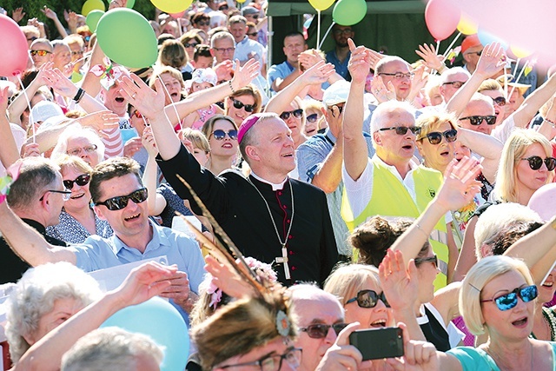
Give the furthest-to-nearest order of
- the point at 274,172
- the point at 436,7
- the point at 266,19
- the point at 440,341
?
the point at 266,19 → the point at 436,7 → the point at 274,172 → the point at 440,341

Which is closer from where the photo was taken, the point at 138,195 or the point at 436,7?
the point at 138,195

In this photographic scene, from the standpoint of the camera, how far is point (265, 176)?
34.1 feet

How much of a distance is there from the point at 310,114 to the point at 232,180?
5.20 m

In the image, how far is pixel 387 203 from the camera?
10836 mm

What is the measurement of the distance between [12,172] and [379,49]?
693 inches

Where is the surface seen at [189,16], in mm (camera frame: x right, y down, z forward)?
(-1400, -2675, 30000)

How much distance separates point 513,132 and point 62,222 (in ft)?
10.0

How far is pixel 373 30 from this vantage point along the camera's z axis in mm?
25391

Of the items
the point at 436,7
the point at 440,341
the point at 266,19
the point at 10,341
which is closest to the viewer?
the point at 10,341

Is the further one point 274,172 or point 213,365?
point 274,172

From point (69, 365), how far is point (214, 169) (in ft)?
26.6

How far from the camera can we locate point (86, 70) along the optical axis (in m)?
15.6

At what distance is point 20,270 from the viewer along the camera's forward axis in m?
8.75

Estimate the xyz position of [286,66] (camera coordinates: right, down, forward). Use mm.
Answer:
(91, -1316, 20891)

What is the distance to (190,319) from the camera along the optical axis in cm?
828

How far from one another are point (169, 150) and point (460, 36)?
16.4 m

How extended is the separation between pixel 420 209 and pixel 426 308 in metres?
2.31

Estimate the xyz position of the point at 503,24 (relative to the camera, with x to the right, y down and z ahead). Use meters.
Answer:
(1.16, -0.83, 9.74)

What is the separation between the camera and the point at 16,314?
6684 millimetres

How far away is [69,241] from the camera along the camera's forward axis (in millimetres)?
10484

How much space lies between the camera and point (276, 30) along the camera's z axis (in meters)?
23.2

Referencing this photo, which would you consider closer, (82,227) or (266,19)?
(82,227)
